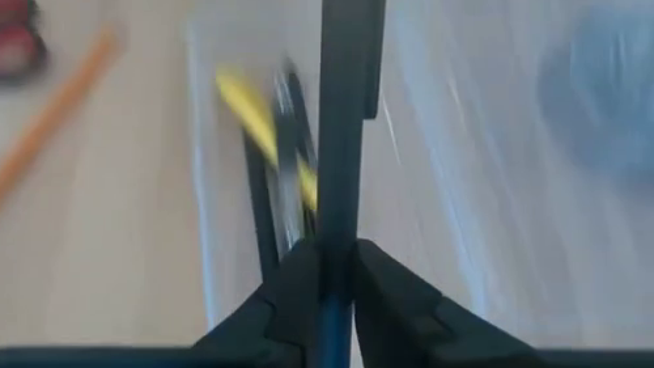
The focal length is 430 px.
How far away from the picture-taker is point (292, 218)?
218 mm

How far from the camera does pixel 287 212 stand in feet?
0.72

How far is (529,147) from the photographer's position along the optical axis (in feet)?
0.92

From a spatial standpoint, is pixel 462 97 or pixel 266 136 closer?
pixel 266 136

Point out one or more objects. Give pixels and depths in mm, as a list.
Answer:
- dark pen [342, 89]: 86 mm

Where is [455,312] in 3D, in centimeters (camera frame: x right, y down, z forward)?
(2.1, 2.1, 6.9)

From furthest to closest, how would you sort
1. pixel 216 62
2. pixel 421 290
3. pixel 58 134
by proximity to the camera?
pixel 216 62
pixel 58 134
pixel 421 290

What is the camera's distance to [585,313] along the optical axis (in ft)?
0.79

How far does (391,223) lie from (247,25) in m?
0.17

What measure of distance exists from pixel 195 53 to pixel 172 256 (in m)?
0.14

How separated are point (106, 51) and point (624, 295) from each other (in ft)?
1.13

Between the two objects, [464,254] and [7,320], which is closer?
[7,320]

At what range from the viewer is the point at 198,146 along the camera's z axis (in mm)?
247

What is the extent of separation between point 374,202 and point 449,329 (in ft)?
0.61

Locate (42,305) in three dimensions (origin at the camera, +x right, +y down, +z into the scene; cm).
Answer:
(-14.3, 6.1, 20.0)

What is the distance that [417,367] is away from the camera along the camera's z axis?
2.49 inches

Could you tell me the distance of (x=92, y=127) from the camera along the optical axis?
9.53 inches

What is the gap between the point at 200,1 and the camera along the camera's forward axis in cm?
29.1
